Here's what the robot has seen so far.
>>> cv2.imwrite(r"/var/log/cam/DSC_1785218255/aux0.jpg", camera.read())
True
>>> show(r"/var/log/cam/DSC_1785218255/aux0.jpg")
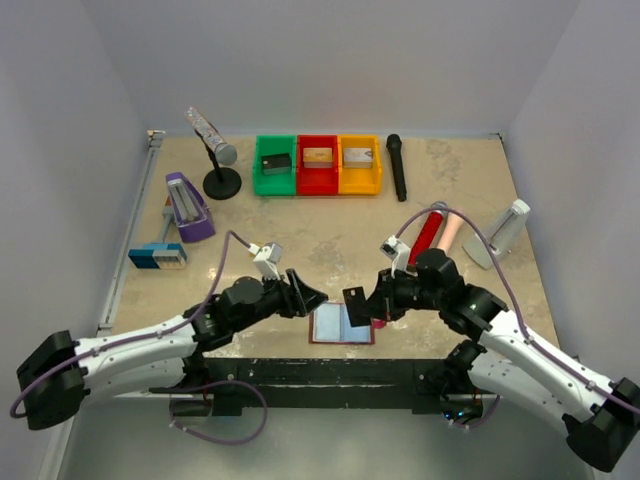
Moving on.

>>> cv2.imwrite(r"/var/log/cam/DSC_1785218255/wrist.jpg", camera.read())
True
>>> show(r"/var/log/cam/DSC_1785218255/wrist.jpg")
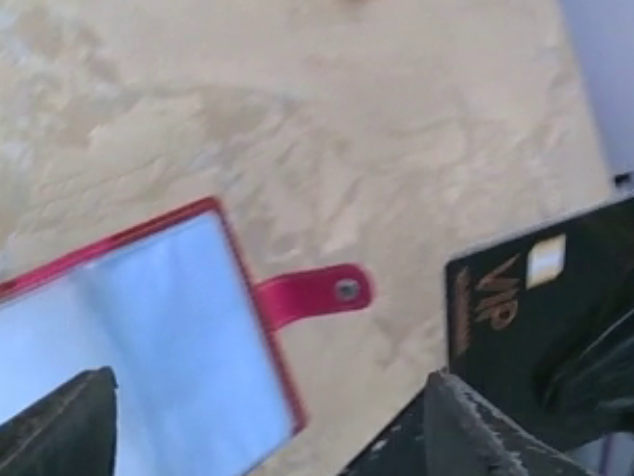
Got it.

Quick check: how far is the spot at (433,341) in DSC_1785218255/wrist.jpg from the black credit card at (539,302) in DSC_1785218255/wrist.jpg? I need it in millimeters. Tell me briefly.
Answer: Just about 235 millimeters.
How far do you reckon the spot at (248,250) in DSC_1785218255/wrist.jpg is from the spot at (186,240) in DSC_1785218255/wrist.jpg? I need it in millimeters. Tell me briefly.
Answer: It comes to 45 millimeters.
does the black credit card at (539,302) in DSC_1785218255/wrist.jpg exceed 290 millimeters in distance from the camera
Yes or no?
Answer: No.
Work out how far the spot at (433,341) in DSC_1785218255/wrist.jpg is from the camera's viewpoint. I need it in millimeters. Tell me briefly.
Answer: I'd estimate 435 millimeters.
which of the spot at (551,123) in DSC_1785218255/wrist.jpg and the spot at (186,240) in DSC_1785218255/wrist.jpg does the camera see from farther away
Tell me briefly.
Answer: That's the spot at (551,123) in DSC_1785218255/wrist.jpg.
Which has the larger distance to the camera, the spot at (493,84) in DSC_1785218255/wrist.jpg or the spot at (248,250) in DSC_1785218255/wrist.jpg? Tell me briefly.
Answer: The spot at (493,84) in DSC_1785218255/wrist.jpg lies farther out.
